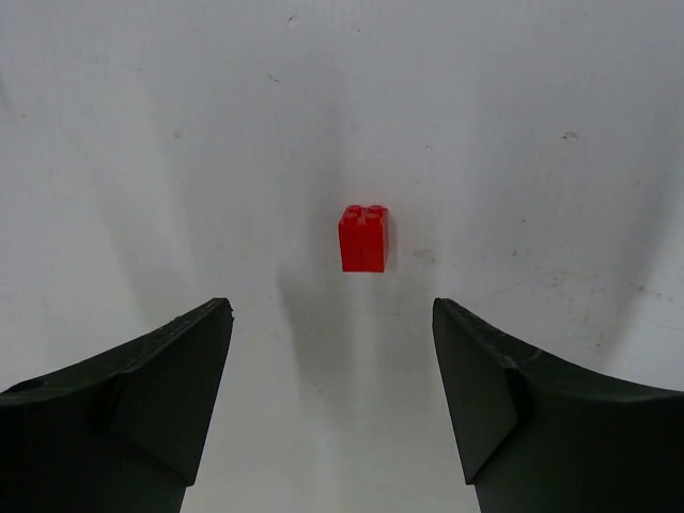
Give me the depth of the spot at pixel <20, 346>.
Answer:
252 millimeters.
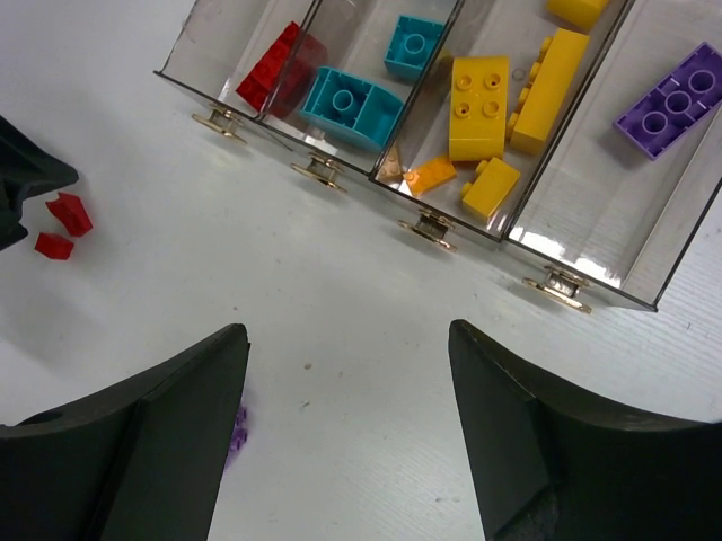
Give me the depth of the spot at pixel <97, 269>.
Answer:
362 millimeters.
